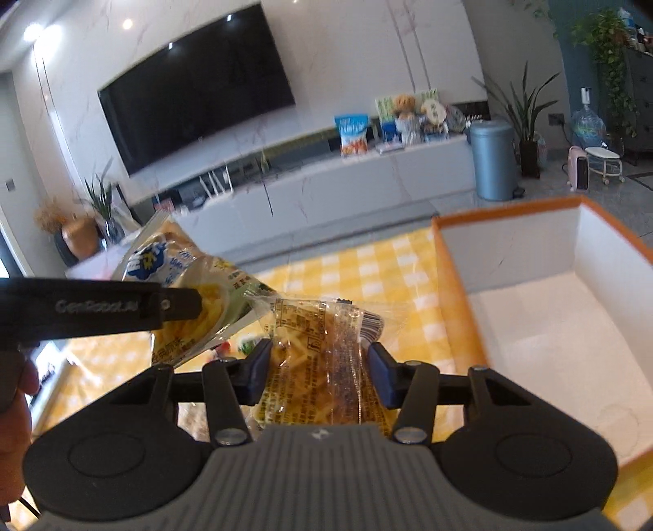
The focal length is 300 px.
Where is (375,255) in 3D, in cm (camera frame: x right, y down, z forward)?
(8.9, -3.3, 50.3)

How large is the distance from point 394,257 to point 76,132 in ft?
7.871

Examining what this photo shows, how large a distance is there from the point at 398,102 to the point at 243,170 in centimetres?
99.3

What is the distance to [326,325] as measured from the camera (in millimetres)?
134

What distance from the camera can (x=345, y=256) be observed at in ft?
1.731

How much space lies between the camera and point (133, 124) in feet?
4.842

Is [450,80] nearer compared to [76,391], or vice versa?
[76,391]

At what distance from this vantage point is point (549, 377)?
0.226 metres

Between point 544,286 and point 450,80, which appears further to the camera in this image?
point 450,80

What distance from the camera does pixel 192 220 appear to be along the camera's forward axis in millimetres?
1666

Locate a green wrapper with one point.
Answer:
(244, 347)

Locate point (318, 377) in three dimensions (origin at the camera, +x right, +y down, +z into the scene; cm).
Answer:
(-0.1, 4.2, 12.4)

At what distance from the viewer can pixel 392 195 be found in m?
1.586

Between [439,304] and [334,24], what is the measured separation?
5.583 feet

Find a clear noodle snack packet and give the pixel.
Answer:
(322, 351)

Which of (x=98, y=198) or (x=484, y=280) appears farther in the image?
(x=98, y=198)

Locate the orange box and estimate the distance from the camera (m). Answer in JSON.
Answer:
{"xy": [449, 261], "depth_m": 0.246}

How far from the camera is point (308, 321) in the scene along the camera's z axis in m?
0.135

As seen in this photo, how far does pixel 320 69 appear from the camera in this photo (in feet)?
4.702

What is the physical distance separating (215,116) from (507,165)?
5.212ft
